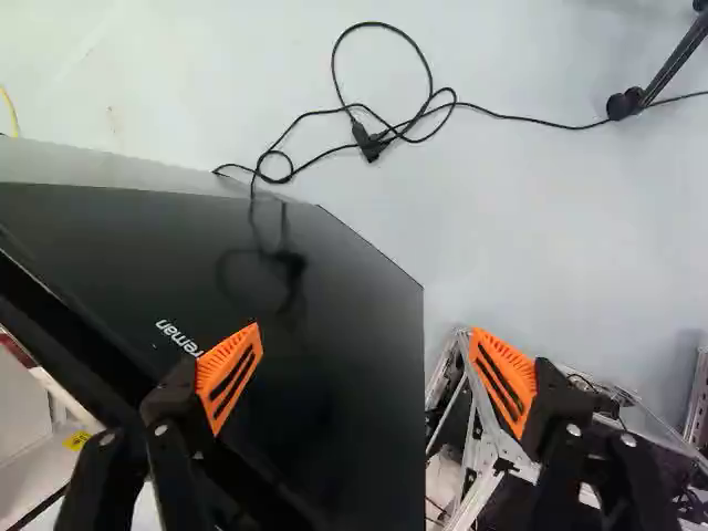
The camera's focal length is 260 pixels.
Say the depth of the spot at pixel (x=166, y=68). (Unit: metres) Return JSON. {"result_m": 0.934}
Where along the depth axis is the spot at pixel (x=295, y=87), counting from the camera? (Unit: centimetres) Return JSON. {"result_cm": 86.2}
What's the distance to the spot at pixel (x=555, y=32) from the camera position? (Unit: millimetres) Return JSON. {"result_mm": 699}
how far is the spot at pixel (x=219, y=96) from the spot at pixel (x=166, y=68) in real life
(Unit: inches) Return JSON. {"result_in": 9.7}
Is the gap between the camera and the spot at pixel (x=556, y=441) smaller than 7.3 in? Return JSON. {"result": true}
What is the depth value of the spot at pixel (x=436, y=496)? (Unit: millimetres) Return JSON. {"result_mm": 545}
